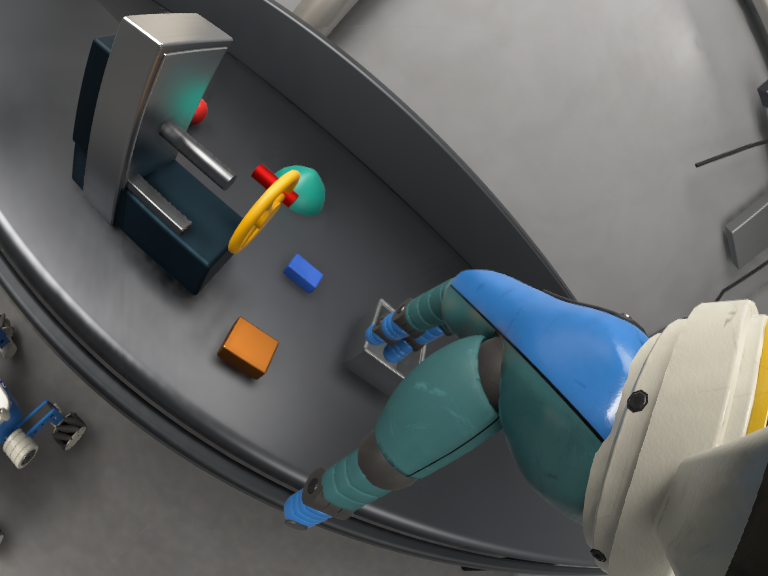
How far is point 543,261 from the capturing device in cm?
94.3

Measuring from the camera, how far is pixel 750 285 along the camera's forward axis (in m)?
1.24

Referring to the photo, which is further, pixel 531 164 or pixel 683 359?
pixel 531 164

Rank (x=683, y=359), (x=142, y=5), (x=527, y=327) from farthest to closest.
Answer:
(x=142, y=5) > (x=527, y=327) > (x=683, y=359)

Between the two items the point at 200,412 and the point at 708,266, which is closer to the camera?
the point at 200,412

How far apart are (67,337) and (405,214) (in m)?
0.81

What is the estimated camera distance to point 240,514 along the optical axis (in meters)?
0.90

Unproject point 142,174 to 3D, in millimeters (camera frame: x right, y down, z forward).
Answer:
(-287, -135, 310)

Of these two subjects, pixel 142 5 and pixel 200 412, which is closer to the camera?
pixel 200 412

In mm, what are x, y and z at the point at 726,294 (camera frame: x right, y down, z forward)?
(2198, 42, 1342)

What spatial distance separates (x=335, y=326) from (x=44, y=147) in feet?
1.79

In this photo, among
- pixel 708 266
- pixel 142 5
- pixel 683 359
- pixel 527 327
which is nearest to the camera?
pixel 683 359

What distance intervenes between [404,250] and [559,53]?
107.4 cm

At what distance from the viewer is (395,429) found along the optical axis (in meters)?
0.09

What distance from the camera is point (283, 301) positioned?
47.0 centimetres

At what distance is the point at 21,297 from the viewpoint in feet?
0.74

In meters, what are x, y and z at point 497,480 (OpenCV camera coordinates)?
(0.231, 0.393, 0.579)

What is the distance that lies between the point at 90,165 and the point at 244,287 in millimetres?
268

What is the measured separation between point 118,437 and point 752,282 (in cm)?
332.8

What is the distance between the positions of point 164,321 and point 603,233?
1.73 meters

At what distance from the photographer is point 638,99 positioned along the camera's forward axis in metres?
0.97

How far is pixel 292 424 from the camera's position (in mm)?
379

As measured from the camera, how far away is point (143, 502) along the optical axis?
0.70 meters
